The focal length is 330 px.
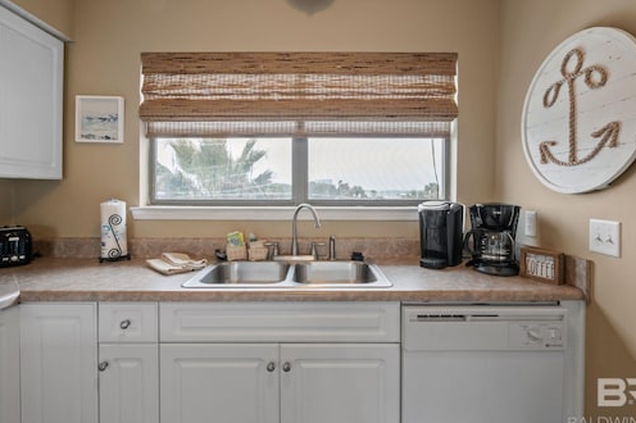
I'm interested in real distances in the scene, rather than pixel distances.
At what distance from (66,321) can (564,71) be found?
7.44ft

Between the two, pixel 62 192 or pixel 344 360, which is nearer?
pixel 344 360

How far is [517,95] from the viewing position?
1706 mm

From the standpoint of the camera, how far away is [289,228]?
6.44ft

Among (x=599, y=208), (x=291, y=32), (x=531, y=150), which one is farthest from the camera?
(x=291, y=32)

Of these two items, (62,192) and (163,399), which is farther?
(62,192)

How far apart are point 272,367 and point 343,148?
1.27m

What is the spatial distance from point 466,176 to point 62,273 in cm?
217

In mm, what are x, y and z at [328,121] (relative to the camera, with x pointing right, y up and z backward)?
(63, 542, -1927)

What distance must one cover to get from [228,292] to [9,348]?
852mm

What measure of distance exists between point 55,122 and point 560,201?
2557mm

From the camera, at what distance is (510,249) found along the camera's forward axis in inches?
62.9

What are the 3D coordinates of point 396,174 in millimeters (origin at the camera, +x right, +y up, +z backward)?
(490, 235, -2051)

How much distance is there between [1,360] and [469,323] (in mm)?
1802

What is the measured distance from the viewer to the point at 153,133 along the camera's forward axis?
76.4 inches

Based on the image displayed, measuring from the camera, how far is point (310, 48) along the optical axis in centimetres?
186

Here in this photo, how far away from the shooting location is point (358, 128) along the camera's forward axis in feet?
6.38

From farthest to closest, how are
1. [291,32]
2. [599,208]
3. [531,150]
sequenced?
[291,32], [531,150], [599,208]

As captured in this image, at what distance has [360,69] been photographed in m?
1.87

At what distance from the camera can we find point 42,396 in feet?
4.45

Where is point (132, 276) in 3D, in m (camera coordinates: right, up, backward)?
(-0.86, -0.29, -1.55)

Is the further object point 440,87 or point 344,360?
point 440,87

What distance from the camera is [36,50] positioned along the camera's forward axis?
162 cm
